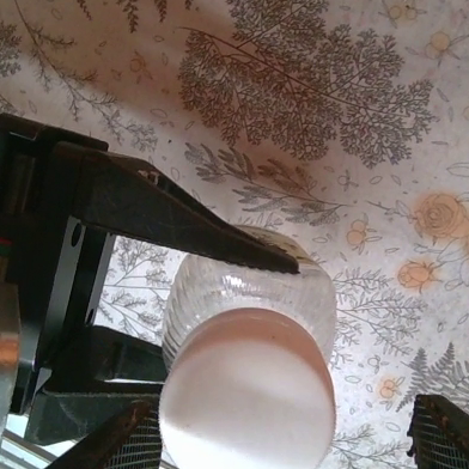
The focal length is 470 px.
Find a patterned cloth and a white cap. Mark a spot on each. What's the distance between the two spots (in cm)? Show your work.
Patterned cloth: pixel (446, 132), depth ≈ 27.2 cm
White cap: pixel (247, 413), depth ≈ 10.0 cm
Difference across the image ≈ 15.2 cm
Depth difference = 27.2 − 10.0 = 17.2 cm
Total distance = √(difference across the image² + depth difference²) = √(15.2² + 17.2²) = 23.0 cm
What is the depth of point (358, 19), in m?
0.26
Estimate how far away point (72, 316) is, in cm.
18.1
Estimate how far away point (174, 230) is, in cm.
14.8
